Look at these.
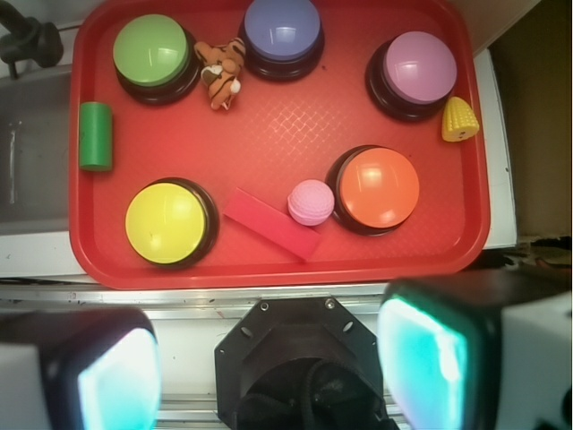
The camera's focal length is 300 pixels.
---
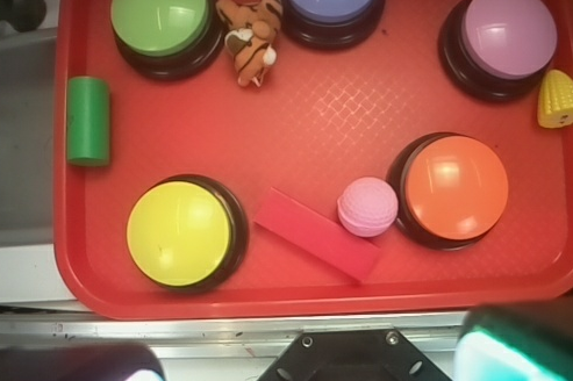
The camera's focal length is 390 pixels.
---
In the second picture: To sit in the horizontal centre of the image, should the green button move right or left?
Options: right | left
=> right
